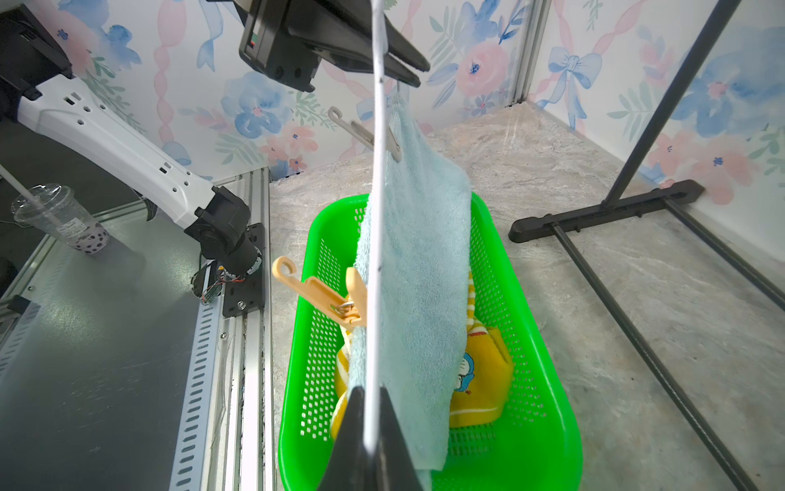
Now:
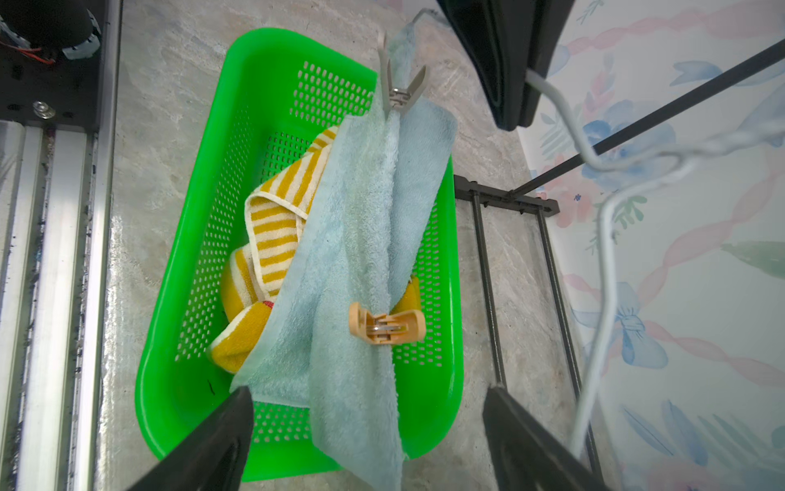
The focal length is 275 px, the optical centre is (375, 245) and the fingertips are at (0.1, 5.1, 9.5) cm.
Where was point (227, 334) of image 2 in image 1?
[336, 412]
